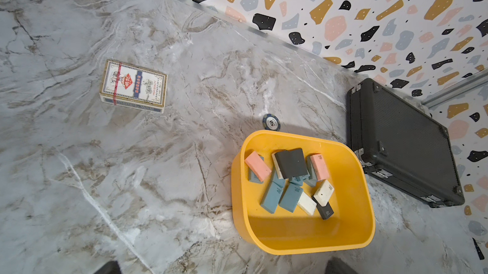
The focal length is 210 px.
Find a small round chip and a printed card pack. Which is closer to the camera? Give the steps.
Small round chip: at (270, 121), depth ~ 40.6 cm
Printed card pack: at (134, 85), depth ~ 30.6 cm
Depths: 30.6 < 40.6
Closer to the camera: printed card pack
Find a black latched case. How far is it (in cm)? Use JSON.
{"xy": [400, 143], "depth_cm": 44.6}
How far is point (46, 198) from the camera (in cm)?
24.3
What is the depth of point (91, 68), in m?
0.31
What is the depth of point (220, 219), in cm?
31.2
